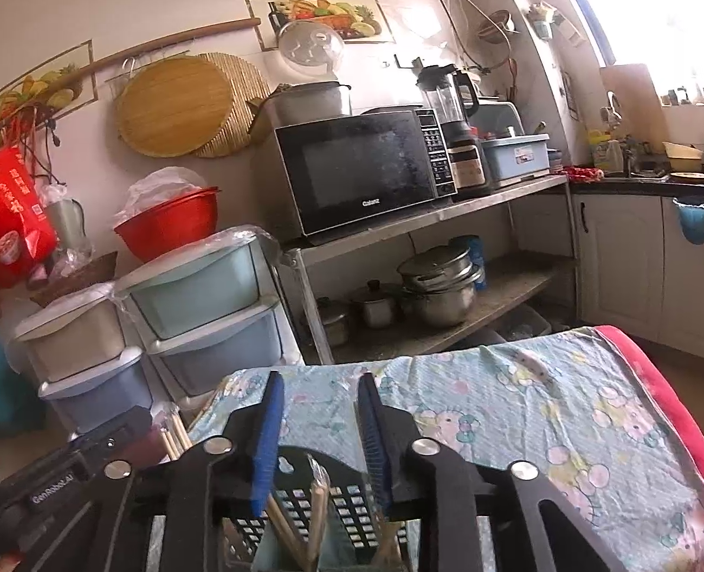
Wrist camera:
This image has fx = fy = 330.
Can you tell how far the surface at [160, 495] is from the camera in cm? Digits only. 5.5
Can you tell how far the surface at [419, 38] is from the camera in cm? Digits only. 119.0
Can you tell how far the surface at [256, 210] is from the camera in cm? Digits only. 101.5
Can you tell how far the surface at [402, 103] is from the camera in cm? Digits only. 119.0
Can you tell how far the surface at [430, 68] is from the camera in cm? Digits only. 88.1
Can you tell how far the surface at [51, 253] is from the camera in cm? Digits only. 68.2
What is the depth value of the surface at [521, 266] in cm? Digits only. 129.4
what is distance between the surface at [430, 68] and the surface at [521, 266]
Answer in cm. Digits only. 86.7
